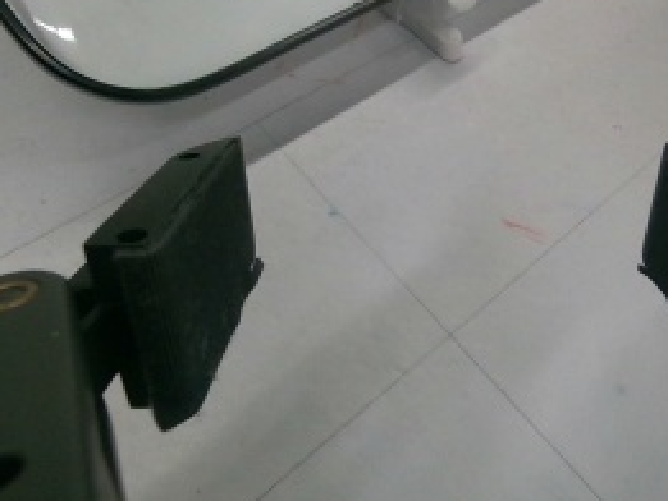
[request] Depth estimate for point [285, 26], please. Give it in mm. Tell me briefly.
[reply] Point [285, 26] lies at roughly 158 mm from the camera.
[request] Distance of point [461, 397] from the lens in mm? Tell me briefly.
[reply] The scene depth at point [461, 397] is 140 mm.
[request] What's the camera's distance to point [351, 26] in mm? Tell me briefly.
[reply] In camera coordinates, point [351, 26] has a depth of 205 mm.
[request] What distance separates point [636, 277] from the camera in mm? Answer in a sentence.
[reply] In this image, the depth of point [636, 277] is roughly 155 mm.
